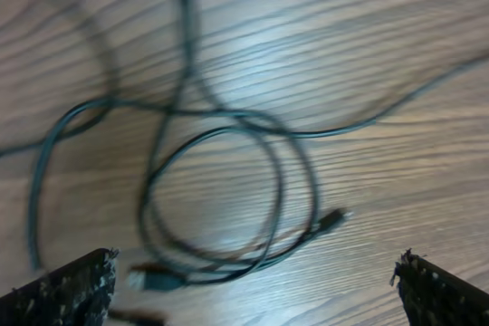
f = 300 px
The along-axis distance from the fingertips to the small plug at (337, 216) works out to 14.4 cm.
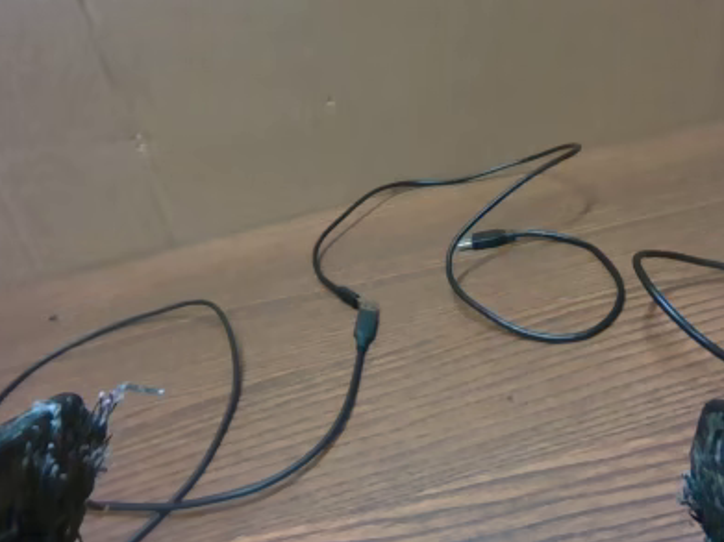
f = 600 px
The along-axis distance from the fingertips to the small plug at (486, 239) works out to 37.8 cm.
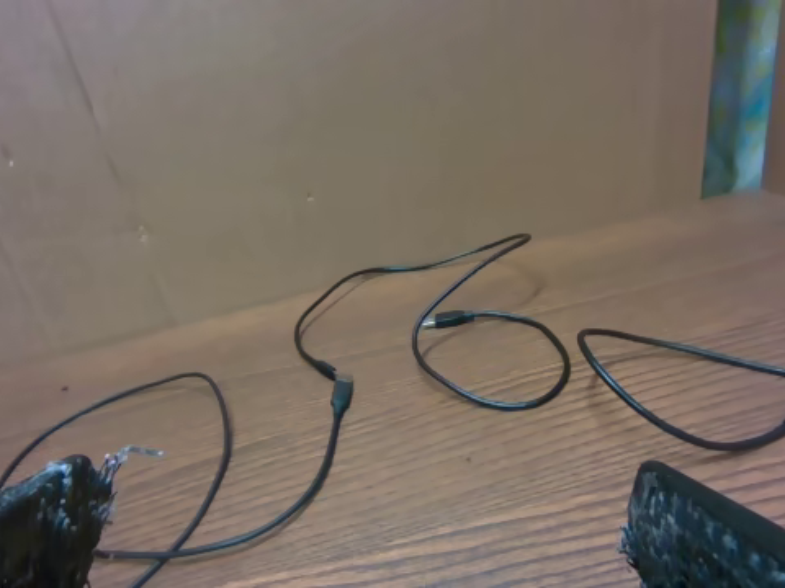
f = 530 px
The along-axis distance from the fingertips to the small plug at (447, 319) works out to 37.7 cm.
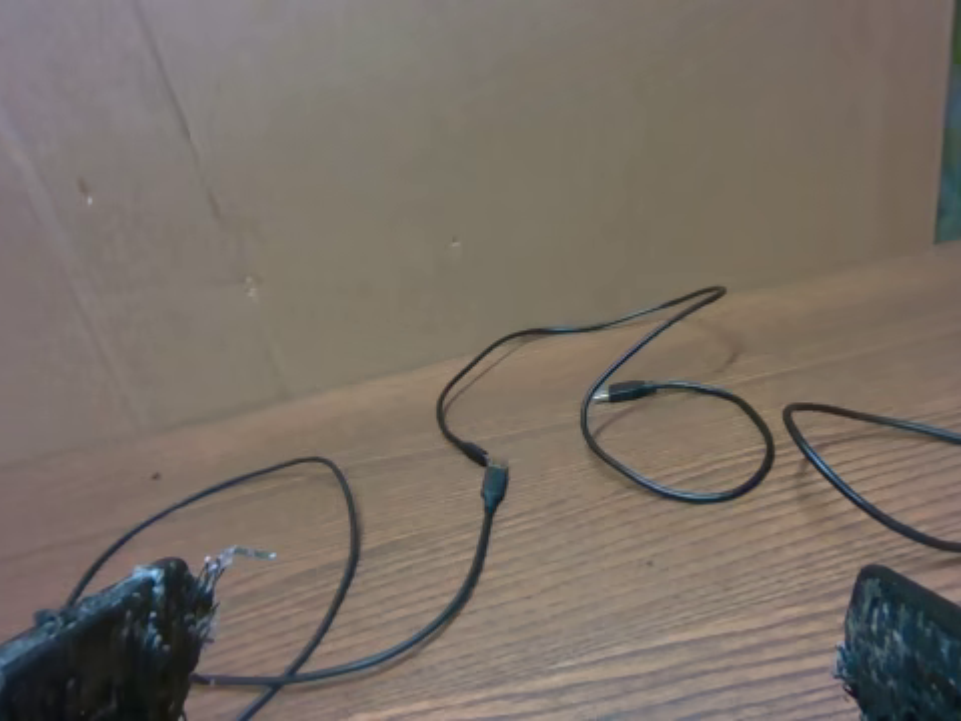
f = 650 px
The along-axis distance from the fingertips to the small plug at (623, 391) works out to 37.7 cm.
